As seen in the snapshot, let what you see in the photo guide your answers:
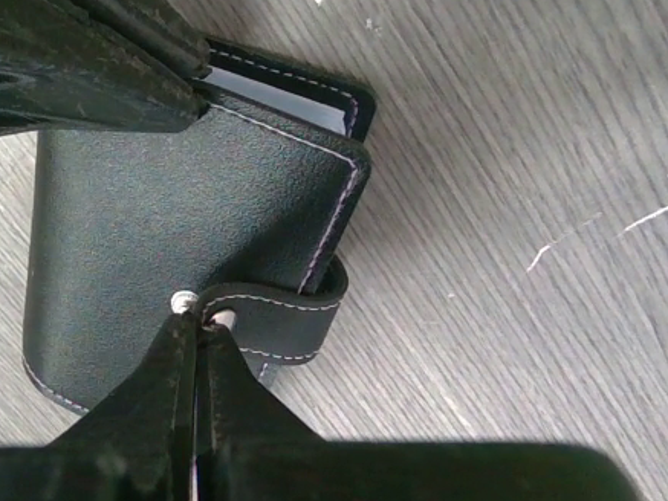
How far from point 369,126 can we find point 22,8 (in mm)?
85

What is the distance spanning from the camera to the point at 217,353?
0.12 metres

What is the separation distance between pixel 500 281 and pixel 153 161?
0.09 m

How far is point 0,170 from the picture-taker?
0.17 m

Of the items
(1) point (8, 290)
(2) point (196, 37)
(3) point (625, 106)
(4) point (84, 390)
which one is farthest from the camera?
(1) point (8, 290)

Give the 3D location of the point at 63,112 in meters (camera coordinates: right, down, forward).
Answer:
(-0.049, -0.025, 0.113)

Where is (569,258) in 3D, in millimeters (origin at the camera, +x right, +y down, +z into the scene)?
(52, 2, 163)

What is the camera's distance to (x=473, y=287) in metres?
0.17

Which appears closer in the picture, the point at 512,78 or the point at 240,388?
the point at 240,388

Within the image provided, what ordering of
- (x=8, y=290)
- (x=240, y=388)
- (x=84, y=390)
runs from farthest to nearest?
(x=8, y=290) > (x=84, y=390) > (x=240, y=388)

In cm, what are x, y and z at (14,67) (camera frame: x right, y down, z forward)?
(-4.2, -2.4, 8.2)

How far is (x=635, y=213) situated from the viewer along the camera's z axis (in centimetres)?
15.5

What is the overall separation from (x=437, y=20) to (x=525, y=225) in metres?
0.05

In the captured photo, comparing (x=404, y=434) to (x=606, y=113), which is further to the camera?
(x=404, y=434)

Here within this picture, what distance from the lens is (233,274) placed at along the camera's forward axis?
5.72 inches

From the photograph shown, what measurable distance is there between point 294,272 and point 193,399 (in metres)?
0.05

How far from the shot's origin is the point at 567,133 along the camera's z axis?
14.8 cm

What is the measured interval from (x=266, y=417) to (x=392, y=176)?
0.08 metres

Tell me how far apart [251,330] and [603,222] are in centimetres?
8.1

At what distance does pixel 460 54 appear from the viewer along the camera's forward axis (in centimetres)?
14.2

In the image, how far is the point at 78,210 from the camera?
147mm

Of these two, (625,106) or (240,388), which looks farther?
(625,106)

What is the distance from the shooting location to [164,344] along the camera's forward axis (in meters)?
0.12
